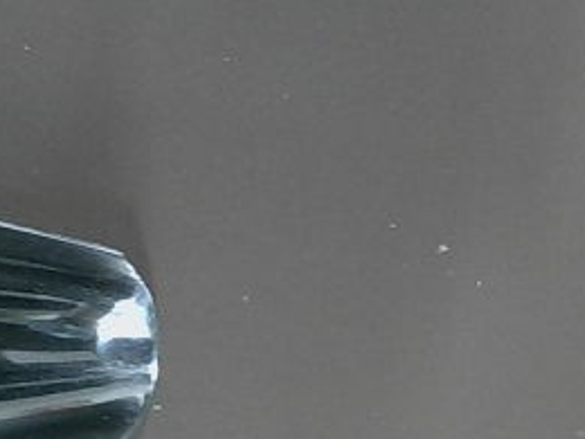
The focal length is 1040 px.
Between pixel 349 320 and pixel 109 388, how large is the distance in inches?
3.43

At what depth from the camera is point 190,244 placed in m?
0.36

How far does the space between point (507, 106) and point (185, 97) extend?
0.11m

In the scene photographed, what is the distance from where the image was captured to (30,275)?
33.9 cm

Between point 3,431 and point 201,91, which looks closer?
point 3,431

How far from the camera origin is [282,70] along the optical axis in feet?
1.21

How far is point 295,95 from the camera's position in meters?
0.37

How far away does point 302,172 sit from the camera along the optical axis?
36.7cm

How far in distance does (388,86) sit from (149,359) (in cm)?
12.6

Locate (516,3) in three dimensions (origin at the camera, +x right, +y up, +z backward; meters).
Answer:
(0.077, 0.075, -0.377)

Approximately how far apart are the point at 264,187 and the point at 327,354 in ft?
0.20

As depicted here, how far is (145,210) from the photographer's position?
1.192 feet

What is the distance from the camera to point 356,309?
366 mm

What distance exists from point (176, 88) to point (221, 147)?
0.085 feet

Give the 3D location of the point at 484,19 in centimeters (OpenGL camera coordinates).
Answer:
(6.6, 6.9, -37.6)

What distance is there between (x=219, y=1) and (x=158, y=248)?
0.292ft

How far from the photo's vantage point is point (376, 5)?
0.37 meters

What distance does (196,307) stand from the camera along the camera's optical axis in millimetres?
363

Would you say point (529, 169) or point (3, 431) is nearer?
point (3, 431)

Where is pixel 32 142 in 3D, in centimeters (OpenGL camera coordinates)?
(-9.1, 2.7, -36.2)
